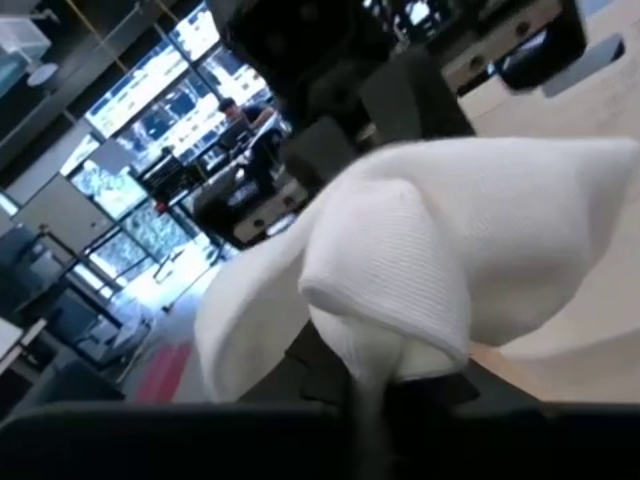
the white garment at (392, 339) distance from lens (inches) ... 2.9
real distance the white garment at (392, 339) to the spot at pixel (335, 324) (inches) ... 0.4
the spot at pixel (191, 70) depth (from camera) (inches) ... 169.1
the spot at pixel (290, 166) depth (from camera) (inches) ... 6.4
depth excess of the spot at pixel (399, 100) over the spot at pixel (394, 295) (inches) ... 2.9
